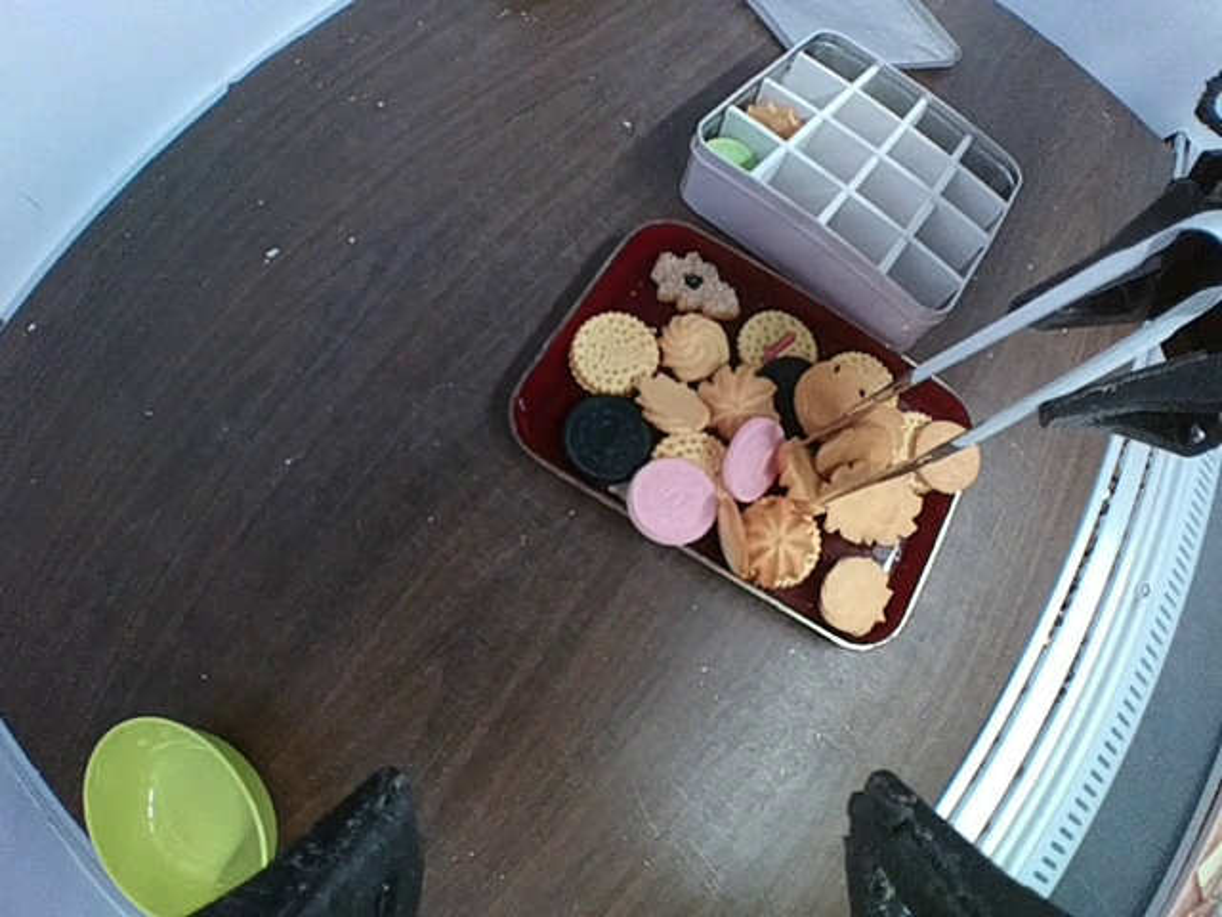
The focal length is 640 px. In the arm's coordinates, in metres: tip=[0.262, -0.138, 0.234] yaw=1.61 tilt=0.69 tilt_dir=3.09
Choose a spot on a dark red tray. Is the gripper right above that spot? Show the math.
Dark red tray: at (545, 396)
Spot straight below the gripper: (598, 700)
Offset right in the image ≈ -0.031 m
Offset up in the image ≈ 0.157 m
Image right, in the arm's axes = (cos(yaw), sin(yaw)) = (cos(1.61), sin(1.61)) = (-0.039, 0.999)
Image up, in the arm's axes = (-sin(yaw), cos(yaw)) = (-0.999, -0.039)
Move = offset right · image right + offset up · image up = -0.031 · (-0.039, 0.999) + 0.157 · (-0.999, -0.039) = (-0.156, -0.037) m
New position = tip + move = (0.262, -0.138) + (-0.156, -0.037) = (0.106, -0.175) m
Distance to move = √((-0.156)² + (-0.037)²) = 0.160 m
Lined up (within 0.02 m)? 0.160 ≥ 0.02, so no
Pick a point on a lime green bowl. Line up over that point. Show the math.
Lime green bowl: at (180, 816)
Spot straight below the gripper: (598, 700)
Offset right in the image ≈ -0.229 m
Offset up in the image ≈ -0.083 m
Image right, in the arm's axes = (cos(yaw), sin(yaw)) = (cos(1.61), sin(1.61)) = (-0.039, 0.999)
Image up, in the arm's axes = (-sin(yaw), cos(yaw)) = (-0.999, -0.039)
Move = offset right · image right + offset up · image up = -0.229 · (-0.039, 0.999) + (-0.083) · (-0.999, -0.039) = (0.092, -0.226) m
New position = tip + move = (0.262, -0.138) + (0.092, -0.226) = (0.354, -0.364) m
Distance to move = √(0.092² + (-0.226)²) = 0.244 m
Lined up before moving (within 0.02 m)? 0.244 ≥ 0.02, so no
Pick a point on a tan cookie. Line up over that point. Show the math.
Tan cookie: at (613, 352)
Spot straight below the gripper: (598, 700)
Offset right in the image ≈ 0.005 m
Offset up in the image ≈ 0.181 m
Image right, in the arm's axes = (cos(yaw), sin(yaw)) = (cos(1.61), sin(1.61)) = (-0.039, 0.999)
Image up, in the arm's axes = (-sin(yaw), cos(yaw)) = (-0.999, -0.039)
Move = offset right · image right + offset up · image up = 0.005 · (-0.039, 0.999) + 0.181 · (-0.999, -0.039) = (-0.181, -0.002) m
New position = tip + move = (0.262, -0.138) + (-0.181, -0.002) = (0.081, -0.140) m
Distance to move = √((-0.181)² + (-0.002)²) = 0.181 m
Lined up before moving (within 0.02 m)? 0.181 ≥ 0.02, so no
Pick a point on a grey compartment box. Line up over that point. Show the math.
Grey compartment box: at (875, 209)
Spot straight below the gripper: (598, 700)
Offset right in the image ≈ 0.157 m
Offset up in the image ≈ 0.270 m
Image right, in the arm's axes = (cos(yaw), sin(yaw)) = (cos(1.61), sin(1.61)) = (-0.039, 0.999)
Image up, in the arm's axes = (-sin(yaw), cos(yaw)) = (-0.999, -0.039)
Move = offset right · image right + offset up · image up = 0.157 · (-0.039, 0.999) + 0.270 · (-0.999, -0.039) = (-0.276, 0.146) m
New position = tip + move = (0.262, -0.138) + (-0.276, 0.146) = (-0.014, 0.008) m
Distance to move = √((-0.276)² + 0.146²) = 0.312 m
Lined up before moving (within 0.02 m)? 0.312 ≥ 0.02, so no
